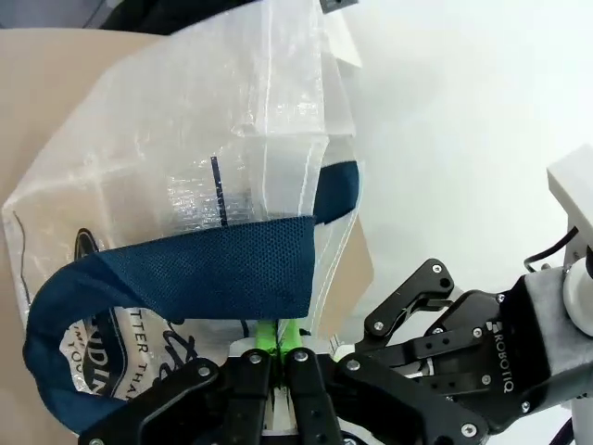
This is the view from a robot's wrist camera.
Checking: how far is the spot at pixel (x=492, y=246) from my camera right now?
101.8 centimeters

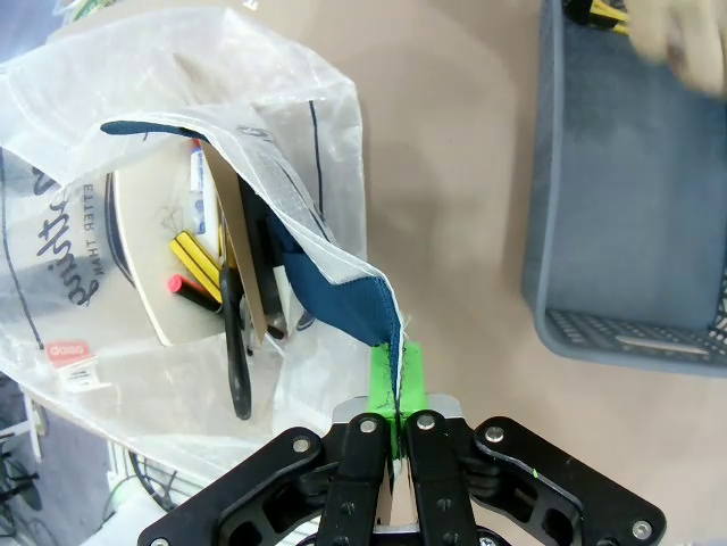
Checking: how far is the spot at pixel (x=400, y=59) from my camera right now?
35.3 centimeters

